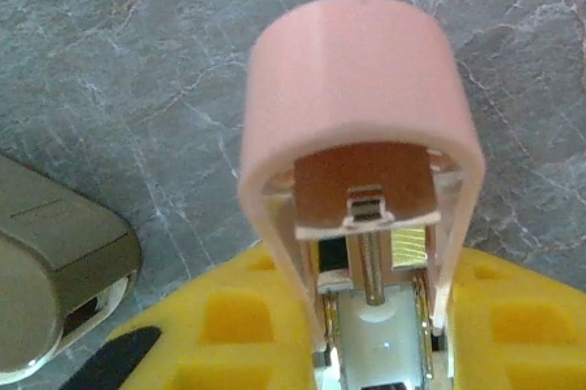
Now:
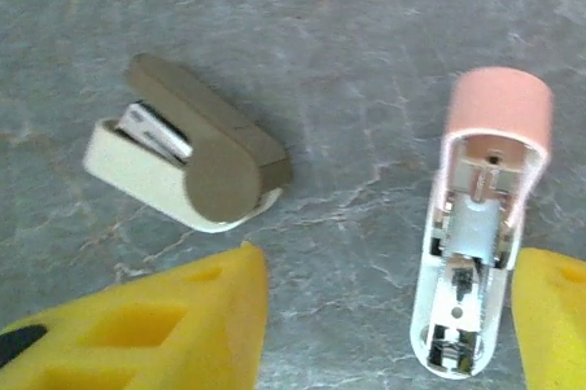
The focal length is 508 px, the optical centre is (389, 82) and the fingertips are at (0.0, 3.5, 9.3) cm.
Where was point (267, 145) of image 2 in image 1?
[84, 226]
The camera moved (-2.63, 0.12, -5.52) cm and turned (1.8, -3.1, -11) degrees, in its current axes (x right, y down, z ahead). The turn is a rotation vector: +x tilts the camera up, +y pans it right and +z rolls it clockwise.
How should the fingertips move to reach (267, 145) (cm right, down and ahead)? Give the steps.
In image 1: (84, 226)
Lens distortion: small
With the camera's turn undone = (84, 226) rotated by (-1.8, 3.1, 11) degrees = (95, 181)
Shift in x = 95 - 267 = -172 px
Pixels from centre = 95 - 389 = -294 px
Depth = (focal length × move right - pixels from centre × move ahead) / shift = (508 × (-2.63) - (-294) × (-5.52)) / (-172) = (-1336.04 - 1622.88) / (-172) = -2958.92 / (-172) = 17.2 cm
Right of the camera = (x - centre x) × depth / focal length = (267 - 389) × 17.2 / 508 = -4.1 cm
Down from the camera = (y - centre y) × depth / focal length = (145 - 82) × 17.2 / 508 = 2.1 cm
Offset = (right, down, depth) - fingertips = (-4.1, 2.1, 17.2) - (0.0, 3.5, 9.3) = (-4.1, -1.4, 7.9) cm
Between the fingers? no
